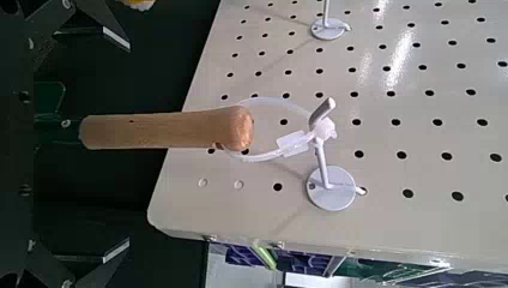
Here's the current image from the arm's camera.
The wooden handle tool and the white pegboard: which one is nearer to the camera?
wooden handle tool

